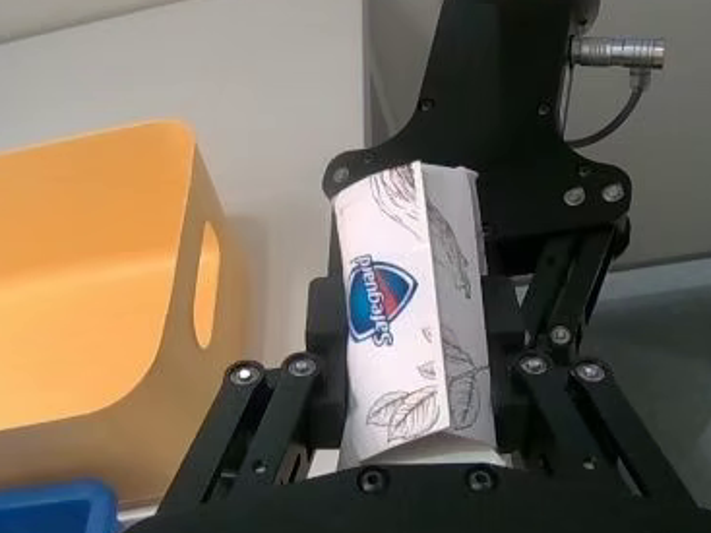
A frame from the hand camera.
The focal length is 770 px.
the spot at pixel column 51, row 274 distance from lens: 0.509 m
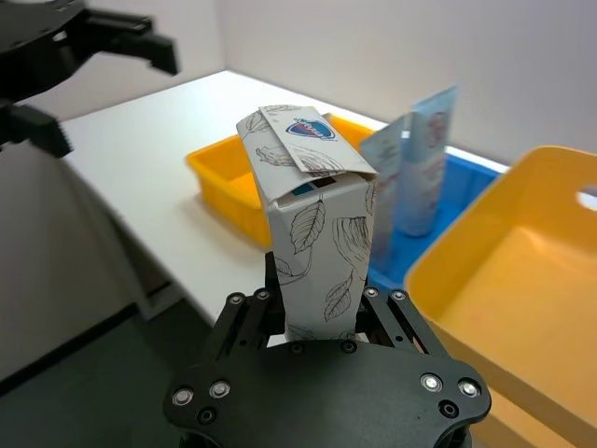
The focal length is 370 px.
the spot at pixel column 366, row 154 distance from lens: 0.307 m
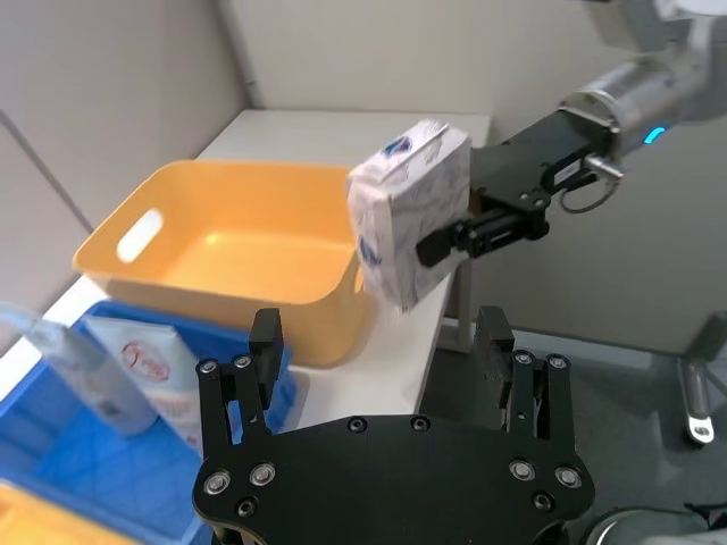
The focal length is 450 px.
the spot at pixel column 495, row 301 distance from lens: 1.182 m
